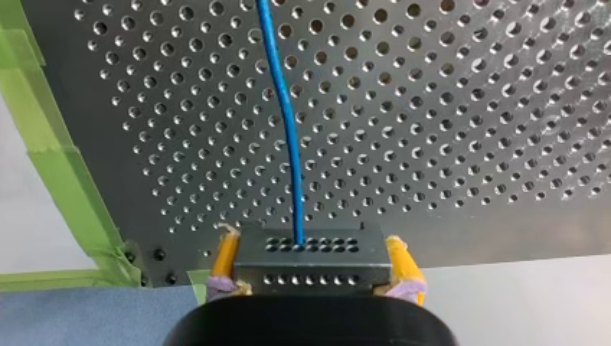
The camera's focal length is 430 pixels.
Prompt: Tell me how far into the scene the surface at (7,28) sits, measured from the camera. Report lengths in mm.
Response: 289 mm

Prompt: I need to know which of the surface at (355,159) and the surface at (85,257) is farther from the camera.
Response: The surface at (85,257)

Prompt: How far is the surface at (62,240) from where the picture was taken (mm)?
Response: 398 mm

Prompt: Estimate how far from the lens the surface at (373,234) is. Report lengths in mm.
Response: 123 mm

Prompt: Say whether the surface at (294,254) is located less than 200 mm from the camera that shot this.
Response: Yes

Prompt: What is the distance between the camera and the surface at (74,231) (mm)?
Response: 388 mm

